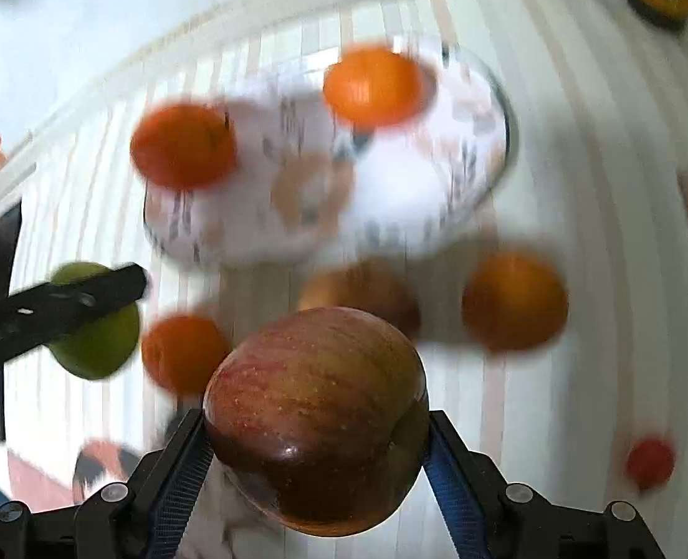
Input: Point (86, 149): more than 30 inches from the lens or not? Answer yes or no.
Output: No
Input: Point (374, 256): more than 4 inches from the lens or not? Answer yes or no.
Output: Yes
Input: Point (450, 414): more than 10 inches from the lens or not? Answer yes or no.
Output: No
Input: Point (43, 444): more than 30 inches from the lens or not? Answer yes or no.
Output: No
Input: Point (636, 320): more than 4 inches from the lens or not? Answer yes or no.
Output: Yes
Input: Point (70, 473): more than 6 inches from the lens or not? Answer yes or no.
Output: Yes
